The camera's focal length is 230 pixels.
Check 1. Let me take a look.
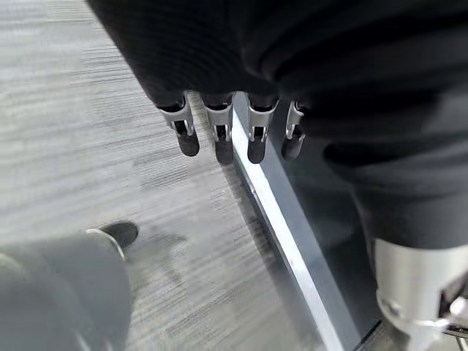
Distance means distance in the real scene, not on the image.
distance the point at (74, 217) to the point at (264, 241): 16.7 in.
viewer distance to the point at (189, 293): 19.7 in.
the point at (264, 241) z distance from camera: 23.6 in.
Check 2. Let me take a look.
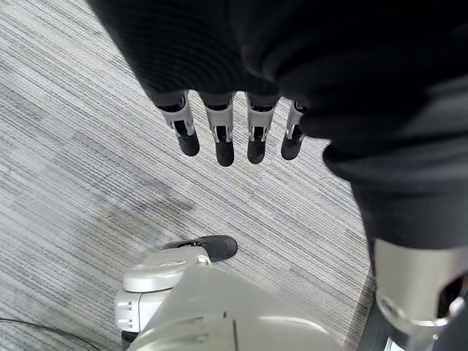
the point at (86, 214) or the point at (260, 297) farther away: The point at (86, 214).
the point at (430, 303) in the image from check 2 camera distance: 2.8 in.
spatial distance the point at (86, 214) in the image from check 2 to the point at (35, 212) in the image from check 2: 3.6 in.
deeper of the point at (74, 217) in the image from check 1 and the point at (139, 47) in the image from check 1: The point at (74, 217) in the image from check 1.
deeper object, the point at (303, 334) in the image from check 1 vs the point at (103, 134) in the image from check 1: The point at (303, 334) in the image from check 1.
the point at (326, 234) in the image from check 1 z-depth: 20.9 in.
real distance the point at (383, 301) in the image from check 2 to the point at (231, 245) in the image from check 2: 17.3 in.
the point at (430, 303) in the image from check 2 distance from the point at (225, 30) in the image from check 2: 3.9 in.
